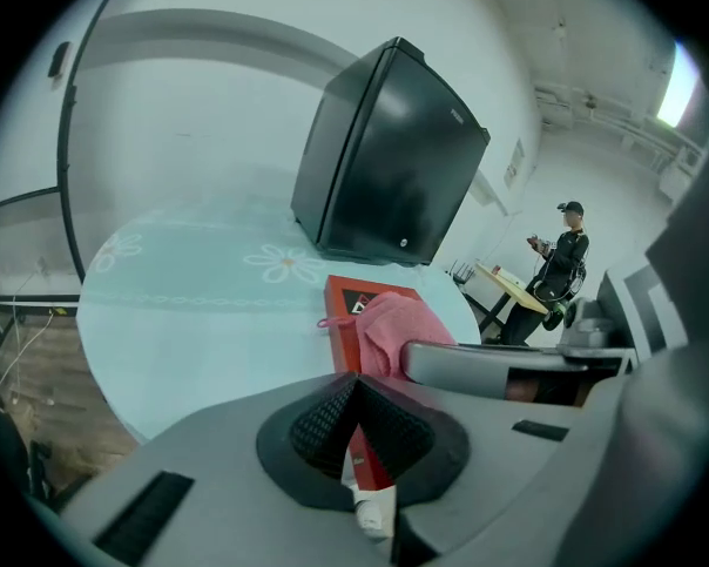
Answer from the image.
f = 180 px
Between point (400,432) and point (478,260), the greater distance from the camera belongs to point (478,260).
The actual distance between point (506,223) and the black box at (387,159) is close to 288.4cm.
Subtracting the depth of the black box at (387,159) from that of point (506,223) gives 176.7cm.
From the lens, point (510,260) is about 202.7cm away.
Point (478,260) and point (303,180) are 279.5cm apart.
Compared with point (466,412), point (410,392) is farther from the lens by 2.6cm.
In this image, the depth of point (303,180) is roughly 48.6cm.
